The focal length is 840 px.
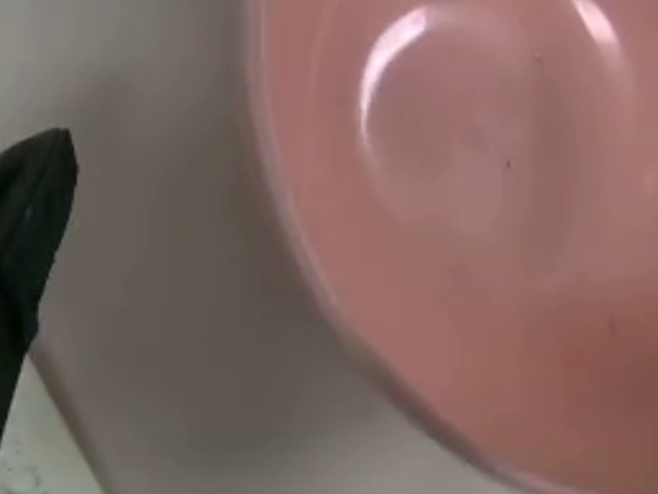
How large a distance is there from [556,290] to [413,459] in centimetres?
5.5

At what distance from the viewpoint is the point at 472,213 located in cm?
20.7

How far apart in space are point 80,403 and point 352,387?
0.063m

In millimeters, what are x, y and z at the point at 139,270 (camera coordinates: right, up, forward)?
(-43, -5, 188)

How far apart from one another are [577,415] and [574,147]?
73 millimetres

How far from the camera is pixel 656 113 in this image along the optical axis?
0.203m

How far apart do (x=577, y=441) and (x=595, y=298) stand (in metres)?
0.047

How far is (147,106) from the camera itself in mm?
192

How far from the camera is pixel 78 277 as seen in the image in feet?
0.603

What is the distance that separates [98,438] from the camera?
7.19 inches

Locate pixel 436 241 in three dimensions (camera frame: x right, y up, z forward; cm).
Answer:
(2.6, 0.2, 20.3)

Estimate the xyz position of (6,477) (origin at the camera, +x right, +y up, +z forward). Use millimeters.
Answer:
(-66, -47, 171)

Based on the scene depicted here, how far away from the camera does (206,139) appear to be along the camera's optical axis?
19.6 cm

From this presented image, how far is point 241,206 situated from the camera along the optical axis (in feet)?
0.646

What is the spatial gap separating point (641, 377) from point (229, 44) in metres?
0.121

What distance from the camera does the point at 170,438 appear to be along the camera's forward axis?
0.615 ft

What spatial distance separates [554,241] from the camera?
0.692ft

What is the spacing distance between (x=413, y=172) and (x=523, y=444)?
0.071 meters
